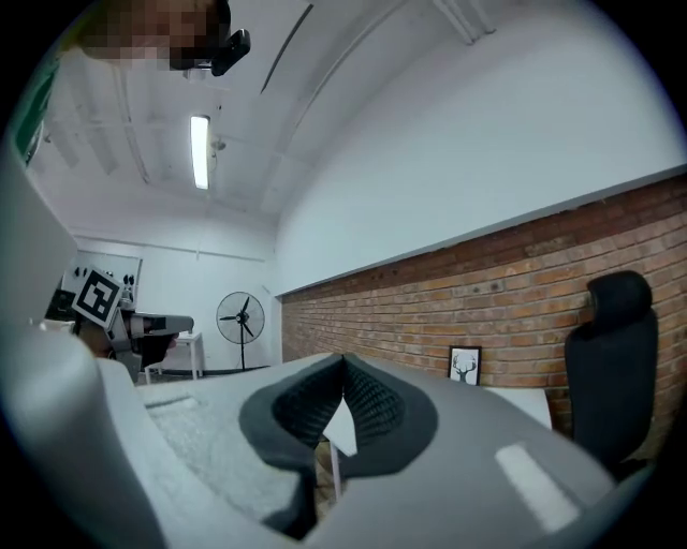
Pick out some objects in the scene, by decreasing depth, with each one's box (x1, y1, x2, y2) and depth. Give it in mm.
- black standing fan: [217, 292, 265, 370]; 2135 mm
- framed deer picture: [449, 346, 482, 386]; 587 mm

